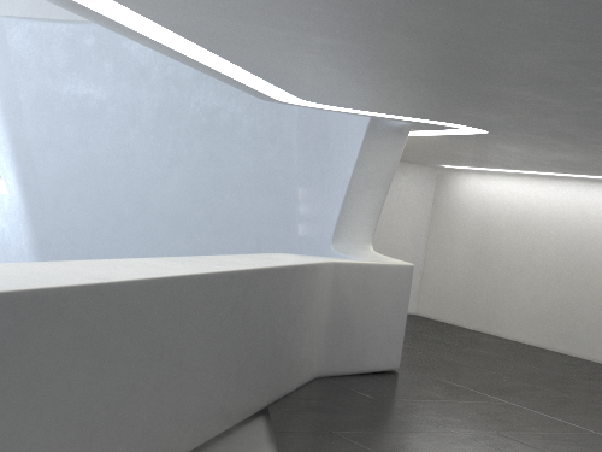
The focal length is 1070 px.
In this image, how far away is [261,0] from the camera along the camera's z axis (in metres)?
7.73

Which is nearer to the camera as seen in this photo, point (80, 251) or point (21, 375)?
point (21, 375)

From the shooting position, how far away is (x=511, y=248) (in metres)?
24.7

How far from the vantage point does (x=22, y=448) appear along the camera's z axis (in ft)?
22.3

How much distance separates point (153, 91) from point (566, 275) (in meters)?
9.78

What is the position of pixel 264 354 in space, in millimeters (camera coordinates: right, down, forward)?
(-408, 1459, 12179)

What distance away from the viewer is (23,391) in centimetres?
670

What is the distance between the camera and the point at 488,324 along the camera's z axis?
82.3ft

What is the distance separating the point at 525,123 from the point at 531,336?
1082 cm

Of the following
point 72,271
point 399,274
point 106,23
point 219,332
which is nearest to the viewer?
point 72,271

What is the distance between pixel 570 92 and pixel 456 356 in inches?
401

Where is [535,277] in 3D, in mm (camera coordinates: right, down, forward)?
(5319, 1178, 23903)

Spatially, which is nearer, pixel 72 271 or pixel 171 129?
pixel 72 271

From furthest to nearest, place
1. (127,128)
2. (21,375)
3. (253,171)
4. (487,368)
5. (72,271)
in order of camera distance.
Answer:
(127,128)
(253,171)
(487,368)
(72,271)
(21,375)

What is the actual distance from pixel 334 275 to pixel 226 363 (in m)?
4.63

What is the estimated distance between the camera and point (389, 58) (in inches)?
377

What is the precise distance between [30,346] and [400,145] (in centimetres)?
1146

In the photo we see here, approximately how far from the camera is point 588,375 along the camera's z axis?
19600 millimetres

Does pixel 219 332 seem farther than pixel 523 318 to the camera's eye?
No

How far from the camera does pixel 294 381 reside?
13.9m

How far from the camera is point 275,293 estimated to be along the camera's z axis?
40.2 feet

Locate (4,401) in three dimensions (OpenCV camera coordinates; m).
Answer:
(-1.74, 1.04, 6.50)

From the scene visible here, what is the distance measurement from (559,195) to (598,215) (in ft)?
4.33
